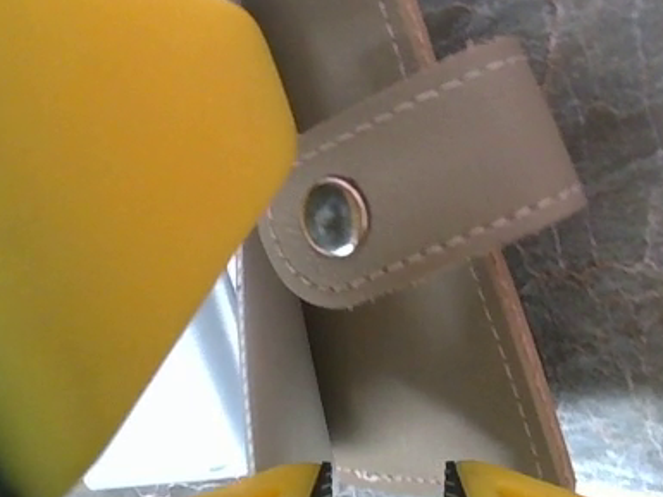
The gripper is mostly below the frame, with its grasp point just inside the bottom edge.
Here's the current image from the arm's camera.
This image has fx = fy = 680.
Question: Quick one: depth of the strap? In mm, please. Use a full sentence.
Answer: The strap lies at roughly 75 mm from the camera.

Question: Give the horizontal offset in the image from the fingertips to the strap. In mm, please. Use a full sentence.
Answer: I need to move sideways to line up with the strap, and the move is 7 mm to the right.

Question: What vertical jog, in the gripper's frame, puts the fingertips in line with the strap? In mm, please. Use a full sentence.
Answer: In end-effector coordinates, the vertical delta from the gripper's pointing axis to the strap is 48 mm up.

